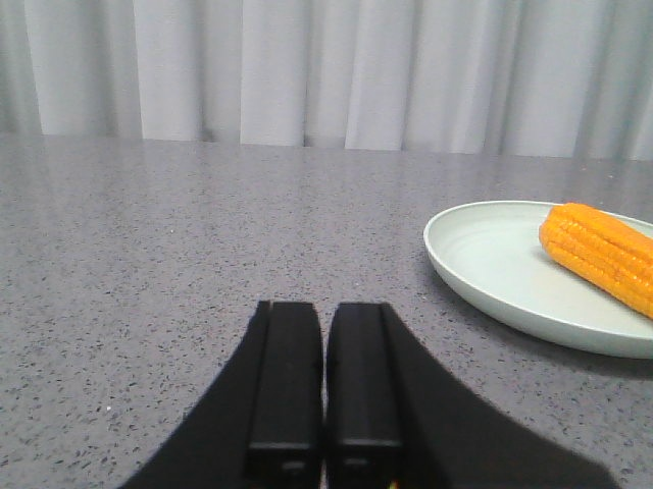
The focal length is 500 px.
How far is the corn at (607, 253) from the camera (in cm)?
34.3
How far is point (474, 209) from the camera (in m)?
0.412
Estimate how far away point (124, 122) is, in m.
0.713
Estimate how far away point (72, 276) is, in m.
0.333
